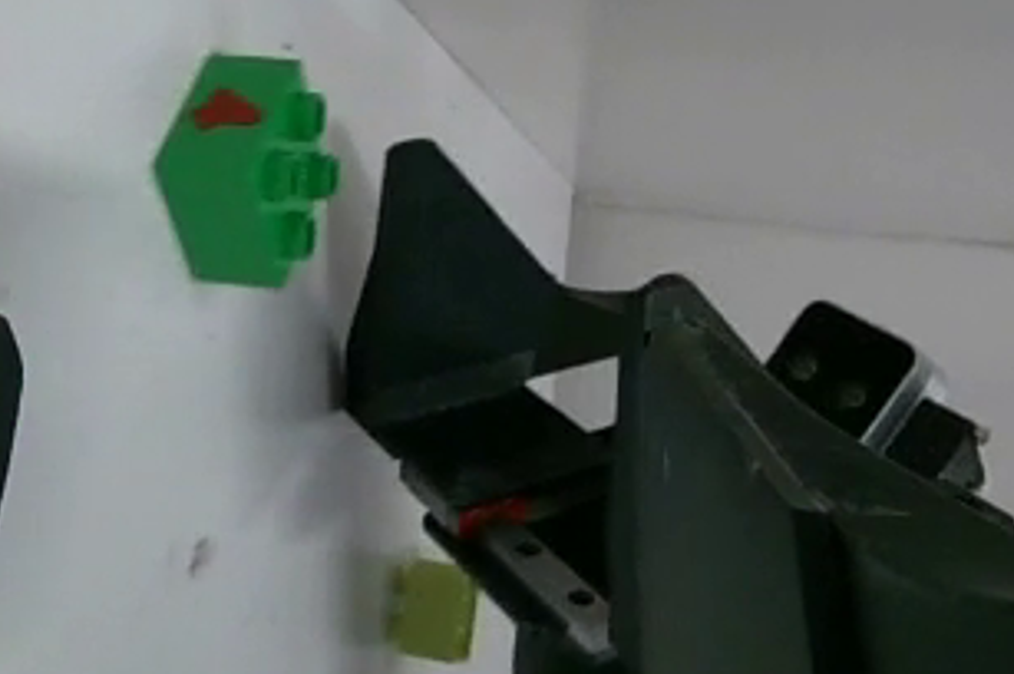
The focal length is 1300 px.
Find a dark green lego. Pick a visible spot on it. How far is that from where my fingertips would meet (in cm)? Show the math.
Where the fingertips would meet: pixel (274, 352), depth ≈ 14.9 cm
Dark green lego: pixel (242, 163), depth ≈ 23.0 cm
Forward = object depth − fingertip depth = 23.0 − 14.9 = 8.1 cm
Right of the fingertips ≈ -0.9 cm
Down from the fingertips ≈ -2.4 cm
Straight-line distance = √(forward² + right² + down²) = √(8.1² + (-0.9)² + (-2.4)²) = 8.5 cm
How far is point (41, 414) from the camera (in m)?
0.202
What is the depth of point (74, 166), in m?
0.205
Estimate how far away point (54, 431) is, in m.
0.206
